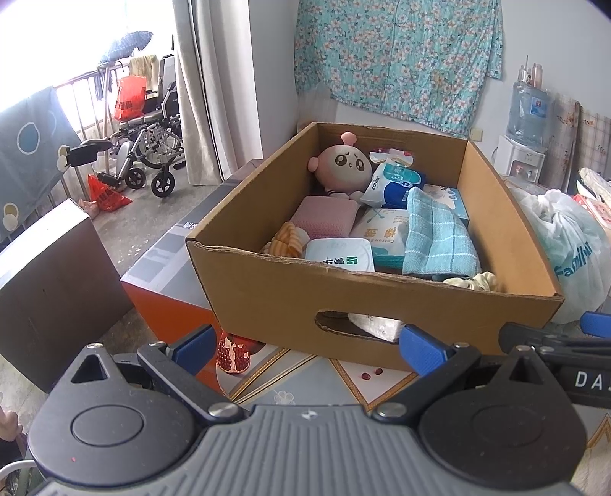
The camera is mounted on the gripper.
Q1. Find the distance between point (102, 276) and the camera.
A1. approx. 0.78 metres

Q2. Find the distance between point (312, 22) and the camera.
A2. approx. 1.34 metres

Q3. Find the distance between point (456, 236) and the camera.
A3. approx. 0.31 metres

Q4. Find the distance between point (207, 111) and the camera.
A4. approx. 1.31 metres

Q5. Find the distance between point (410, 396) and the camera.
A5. approx. 0.07 metres

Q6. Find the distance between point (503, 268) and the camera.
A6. approx. 0.25 metres

